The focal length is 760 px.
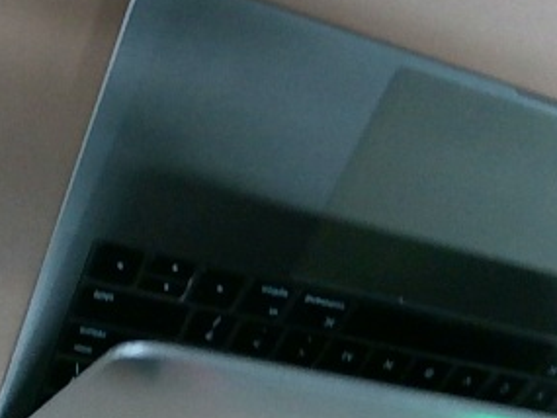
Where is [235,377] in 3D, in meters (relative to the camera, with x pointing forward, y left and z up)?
(0.214, 0.013, -0.047)

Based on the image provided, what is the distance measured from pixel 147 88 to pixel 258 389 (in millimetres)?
95

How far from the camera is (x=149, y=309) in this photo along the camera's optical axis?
0.273m

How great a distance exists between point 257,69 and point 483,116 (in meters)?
0.079

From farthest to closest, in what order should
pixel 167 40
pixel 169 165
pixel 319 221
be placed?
pixel 319 221 → pixel 169 165 → pixel 167 40

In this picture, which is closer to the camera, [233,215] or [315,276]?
[233,215]

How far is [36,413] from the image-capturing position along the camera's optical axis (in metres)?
0.285

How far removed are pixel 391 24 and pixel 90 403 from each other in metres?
0.153

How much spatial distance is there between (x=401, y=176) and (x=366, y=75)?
0.041 metres

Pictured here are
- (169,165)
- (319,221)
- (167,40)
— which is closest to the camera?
(167,40)

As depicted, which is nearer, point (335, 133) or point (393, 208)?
point (335, 133)

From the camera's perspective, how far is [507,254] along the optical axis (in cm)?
29.6

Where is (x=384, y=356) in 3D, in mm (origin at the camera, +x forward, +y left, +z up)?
(312, -40, -58)

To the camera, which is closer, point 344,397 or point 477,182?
point 344,397

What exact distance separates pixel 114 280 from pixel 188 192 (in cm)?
4.3

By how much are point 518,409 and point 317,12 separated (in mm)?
208

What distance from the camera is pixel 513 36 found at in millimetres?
252

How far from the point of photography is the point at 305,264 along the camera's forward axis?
278 mm

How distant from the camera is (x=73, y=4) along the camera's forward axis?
0.697ft

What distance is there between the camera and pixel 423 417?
0.789 feet

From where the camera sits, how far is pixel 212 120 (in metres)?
0.238

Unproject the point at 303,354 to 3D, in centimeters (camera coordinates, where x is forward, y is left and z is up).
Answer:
(30.2, -0.9, -5.6)

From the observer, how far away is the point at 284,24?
0.742ft
